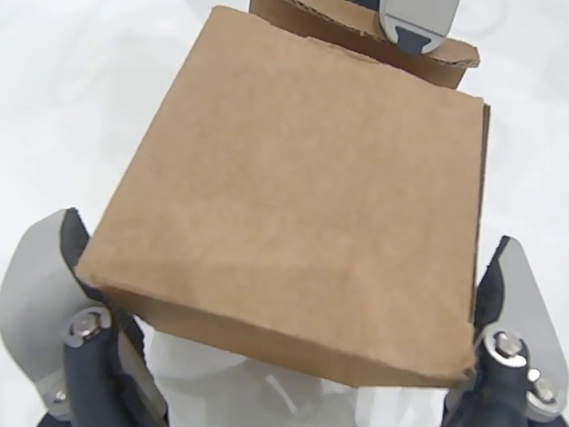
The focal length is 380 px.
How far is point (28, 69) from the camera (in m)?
0.175
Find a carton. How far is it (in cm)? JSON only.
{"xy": [304, 210], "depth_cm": 8.0}
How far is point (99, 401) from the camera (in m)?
0.069
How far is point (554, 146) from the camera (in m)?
0.217
